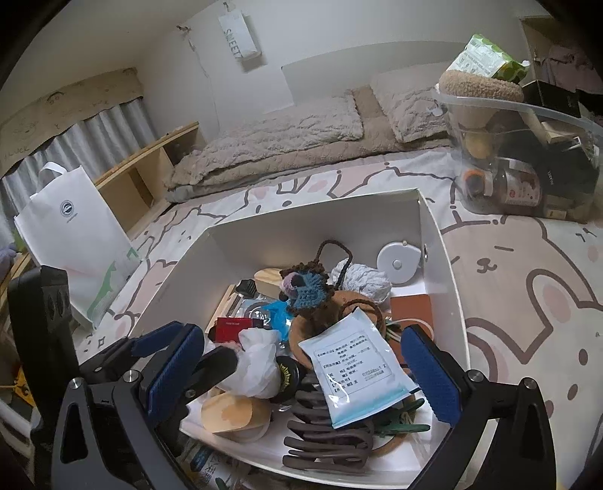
I need to know which of the surface at (291,153) and the white tape measure at (397,260) is farther from the camera.
The surface at (291,153)

what is distance of the crocheted toy at (305,286) to the camera
22.0 centimeters

What is the Euclidean distance between the pale blue sachet at (354,362) and the white crumpled glove at (256,362)?
7.7 centimeters

Determine whether the white open box at (445,265) is located at a distance greater than 6 centimeters from the camera. Answer yes or no.
Yes

As seen in the photo, which lies farther from the camera: the surface at (299,176) or the surface at (289,339)?
The surface at (299,176)

Say the depth of the pale blue sachet at (354,362).
16.4 centimeters

How do the white crumpled glove at (256,362) and the surface at (395,266) compare, which is closer to the camera?
The white crumpled glove at (256,362)

How far does the camera sit from the surface at (300,269)?
25.2 centimeters

